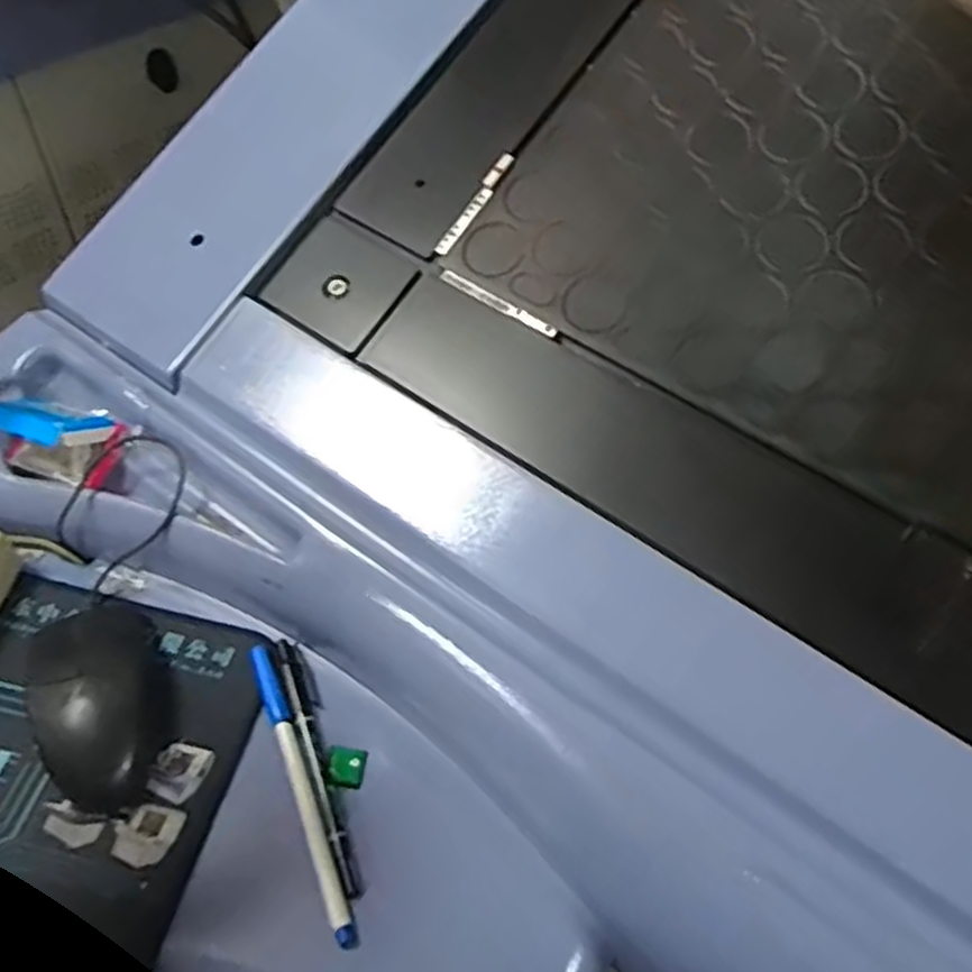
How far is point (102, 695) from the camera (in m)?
0.43
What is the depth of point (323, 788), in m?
0.44
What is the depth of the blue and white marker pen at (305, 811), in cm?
43.8
